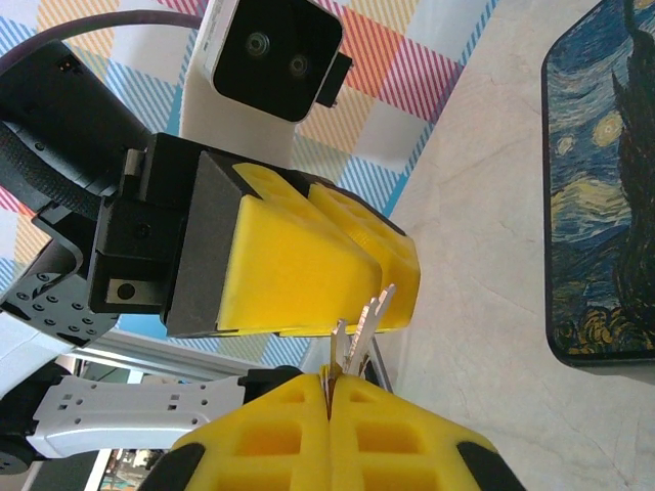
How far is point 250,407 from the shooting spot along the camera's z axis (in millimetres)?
75

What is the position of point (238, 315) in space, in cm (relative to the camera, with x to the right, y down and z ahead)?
(-2.1, 1.7, 10.2)

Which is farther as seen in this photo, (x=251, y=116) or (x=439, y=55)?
(x=439, y=55)

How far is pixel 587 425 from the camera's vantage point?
22.8cm

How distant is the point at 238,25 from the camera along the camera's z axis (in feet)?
0.437

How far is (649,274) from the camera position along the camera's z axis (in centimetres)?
13.7

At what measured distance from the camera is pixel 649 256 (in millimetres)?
139

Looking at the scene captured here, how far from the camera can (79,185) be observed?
18.8 centimetres

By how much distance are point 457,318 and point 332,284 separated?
0.987 feet

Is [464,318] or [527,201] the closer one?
[527,201]

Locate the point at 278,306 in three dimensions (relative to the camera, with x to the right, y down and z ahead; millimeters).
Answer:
(-11, 15, 100)

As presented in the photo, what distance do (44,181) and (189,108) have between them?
8.6 cm

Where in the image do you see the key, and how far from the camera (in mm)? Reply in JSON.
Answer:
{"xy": [363, 322], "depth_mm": 91}

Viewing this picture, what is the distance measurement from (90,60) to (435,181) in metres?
0.464

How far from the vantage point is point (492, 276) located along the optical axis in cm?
34.2

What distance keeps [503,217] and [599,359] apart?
0.226m

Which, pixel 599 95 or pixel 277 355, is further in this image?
pixel 277 355

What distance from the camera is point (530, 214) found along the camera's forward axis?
0.322 m
